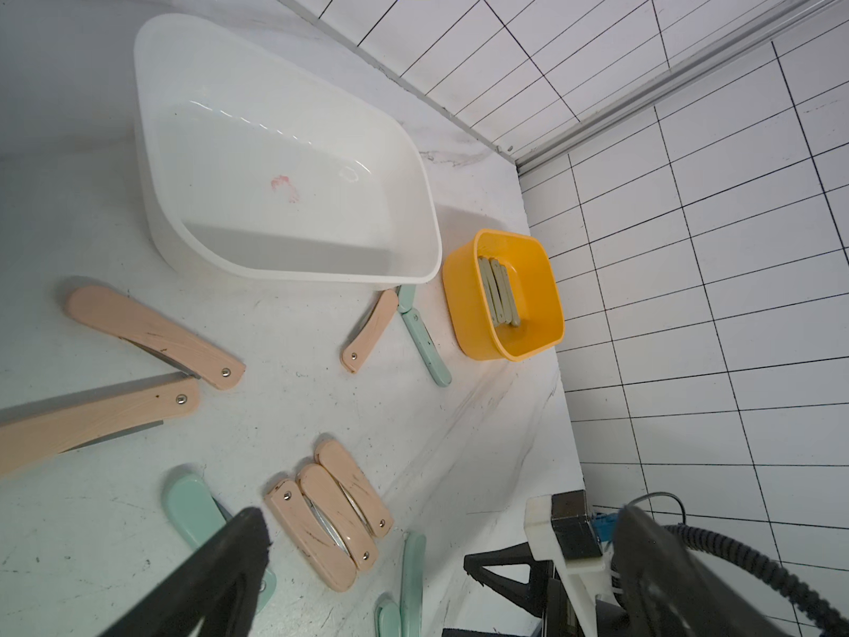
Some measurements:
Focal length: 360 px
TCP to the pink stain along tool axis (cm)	27.5
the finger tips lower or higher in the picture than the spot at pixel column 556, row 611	higher
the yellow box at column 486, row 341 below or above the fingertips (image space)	above
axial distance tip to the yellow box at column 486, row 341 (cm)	31.6
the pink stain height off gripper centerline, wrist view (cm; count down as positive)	-4.8
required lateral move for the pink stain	left
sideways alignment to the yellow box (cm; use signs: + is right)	+6.7
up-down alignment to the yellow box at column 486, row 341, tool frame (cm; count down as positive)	+13.1
